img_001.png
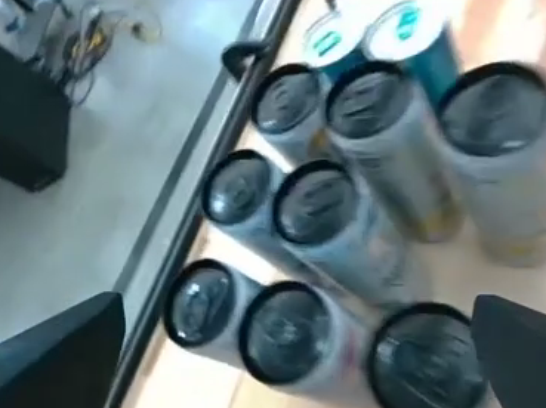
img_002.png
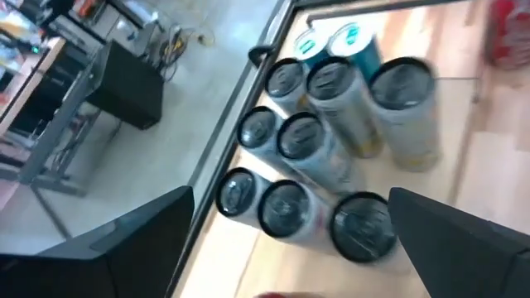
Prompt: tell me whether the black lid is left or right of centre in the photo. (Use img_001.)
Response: right

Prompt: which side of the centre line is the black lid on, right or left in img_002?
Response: right

